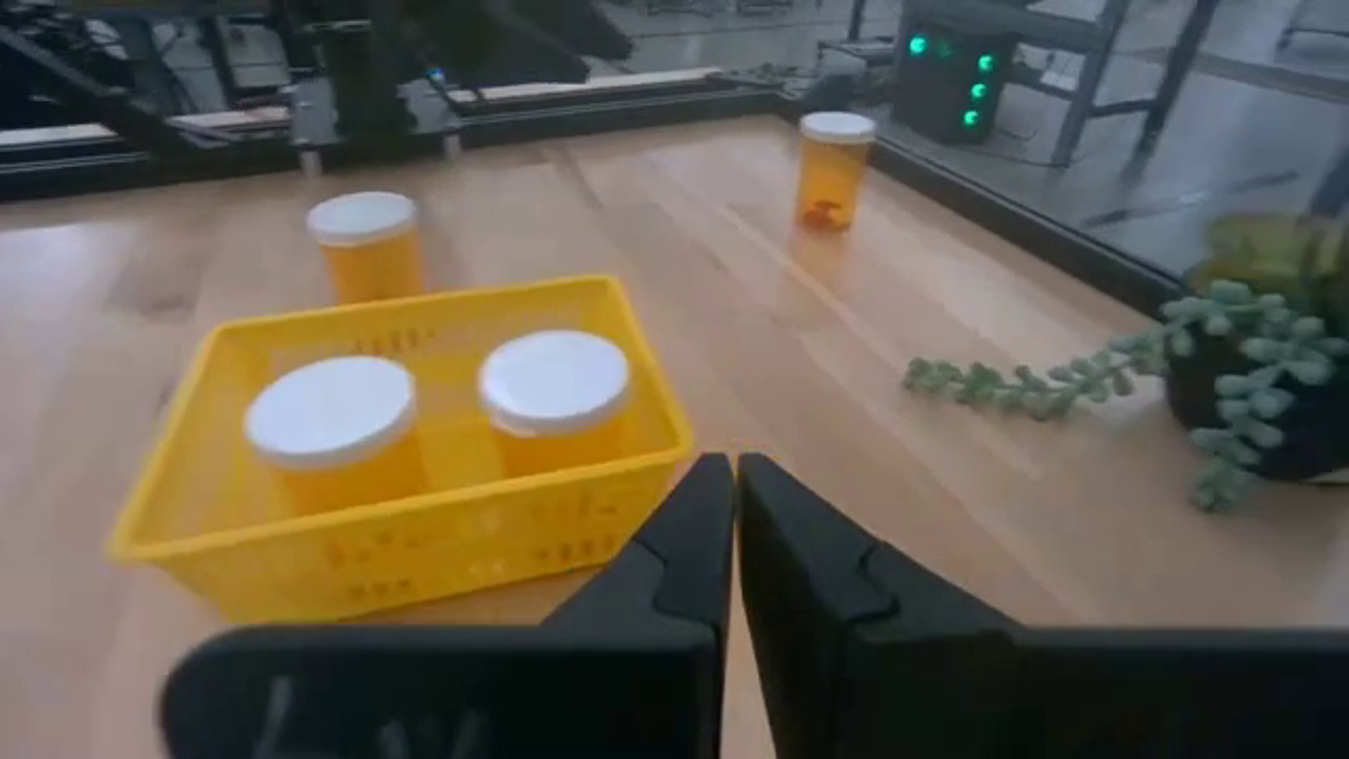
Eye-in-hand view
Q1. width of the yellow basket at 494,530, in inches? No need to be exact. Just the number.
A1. 6

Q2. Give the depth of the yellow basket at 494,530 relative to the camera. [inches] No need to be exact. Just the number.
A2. 8

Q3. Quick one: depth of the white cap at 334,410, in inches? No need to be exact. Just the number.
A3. 8

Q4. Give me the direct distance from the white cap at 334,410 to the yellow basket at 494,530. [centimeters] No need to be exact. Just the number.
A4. 6

